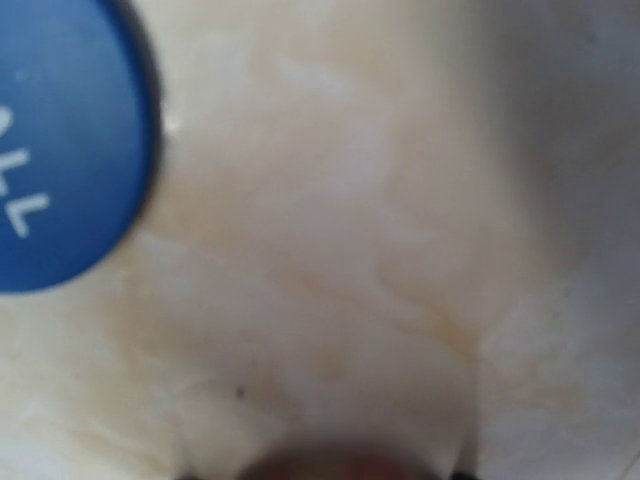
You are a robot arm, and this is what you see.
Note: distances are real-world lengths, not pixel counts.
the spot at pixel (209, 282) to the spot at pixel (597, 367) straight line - 0.061 m
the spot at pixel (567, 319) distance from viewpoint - 0.068 m
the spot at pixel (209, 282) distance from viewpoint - 0.064 m
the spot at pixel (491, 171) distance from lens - 0.056 m
